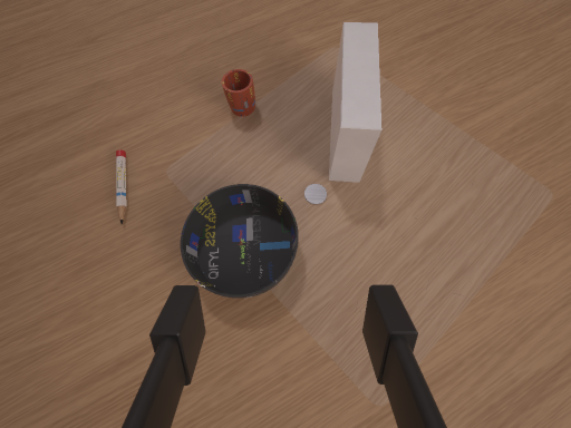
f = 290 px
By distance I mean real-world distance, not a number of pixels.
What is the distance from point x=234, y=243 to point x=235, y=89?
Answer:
20.2 centimeters
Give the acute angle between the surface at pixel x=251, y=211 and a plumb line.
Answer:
90 deg
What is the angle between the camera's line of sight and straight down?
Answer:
22 deg
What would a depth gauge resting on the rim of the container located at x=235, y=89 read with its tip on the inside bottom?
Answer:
3.8 centimeters
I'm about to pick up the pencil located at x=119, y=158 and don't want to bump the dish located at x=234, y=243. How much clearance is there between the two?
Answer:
8.7 centimeters
